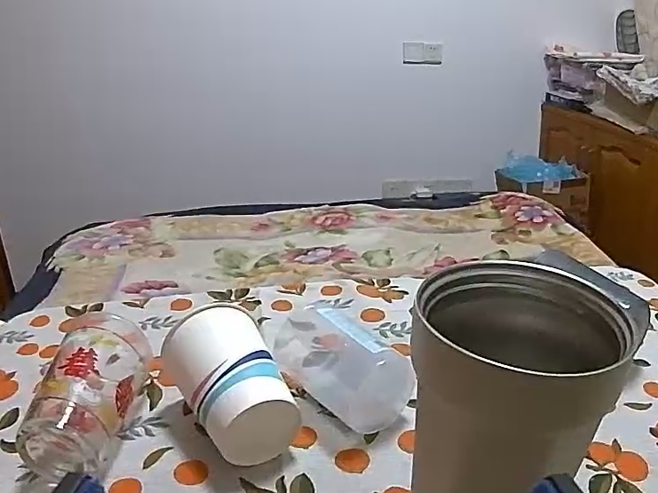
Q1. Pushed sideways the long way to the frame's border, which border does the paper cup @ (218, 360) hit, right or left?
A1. Right.

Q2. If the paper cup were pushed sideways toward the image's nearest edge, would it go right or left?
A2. Left.

